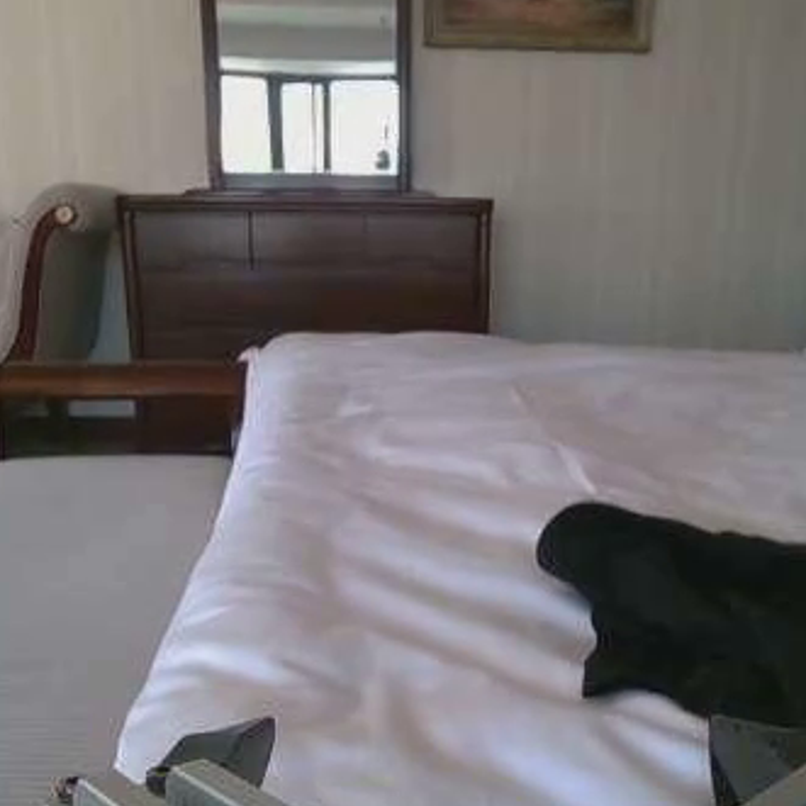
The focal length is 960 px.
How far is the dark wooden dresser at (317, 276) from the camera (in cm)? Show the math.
Physical size ≈ 113.5 cm
Endpoints: (125, 276), (488, 276)
Size in pixels = 488 − 125 = 363 px
Distance = focal length × physical size / size in pixels = 960 × 113.5 / 363 = 300.2 cm
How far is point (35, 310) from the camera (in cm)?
274.1
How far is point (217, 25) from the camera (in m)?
3.168
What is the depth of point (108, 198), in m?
2.876
